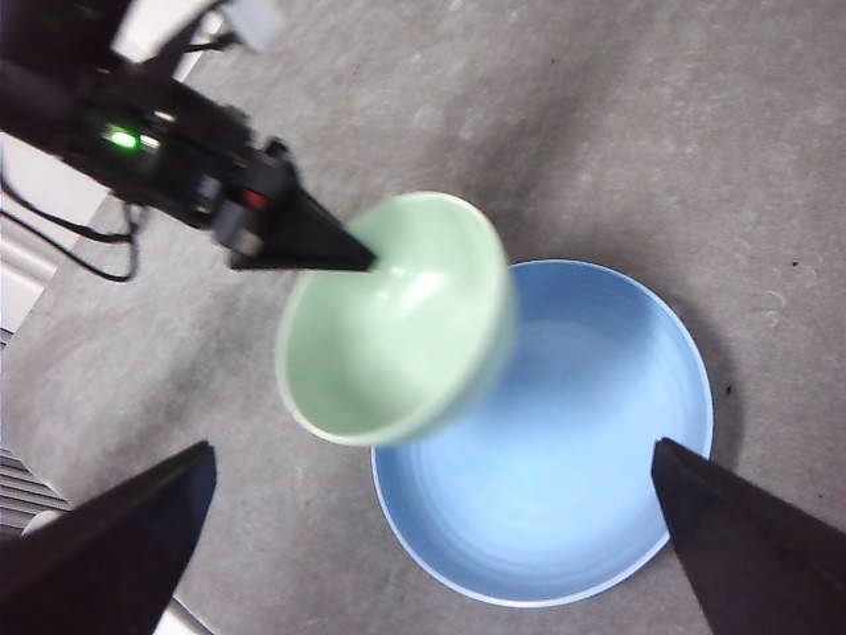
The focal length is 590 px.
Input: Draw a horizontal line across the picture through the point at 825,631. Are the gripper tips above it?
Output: Yes.
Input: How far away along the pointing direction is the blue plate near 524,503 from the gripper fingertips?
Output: 0.170 metres.
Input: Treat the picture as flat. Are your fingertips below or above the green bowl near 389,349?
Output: Below.
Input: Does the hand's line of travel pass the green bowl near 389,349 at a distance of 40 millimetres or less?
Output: No.
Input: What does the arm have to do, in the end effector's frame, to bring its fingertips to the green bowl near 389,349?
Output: 0.027 metres to the left; 0.077 metres down; 0.222 metres forward.
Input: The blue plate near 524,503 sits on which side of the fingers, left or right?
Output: Right.
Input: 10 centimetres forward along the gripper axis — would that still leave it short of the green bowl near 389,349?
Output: Yes.
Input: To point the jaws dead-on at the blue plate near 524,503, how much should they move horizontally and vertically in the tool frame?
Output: 0.050 metres to the right; 0.148 metres down.
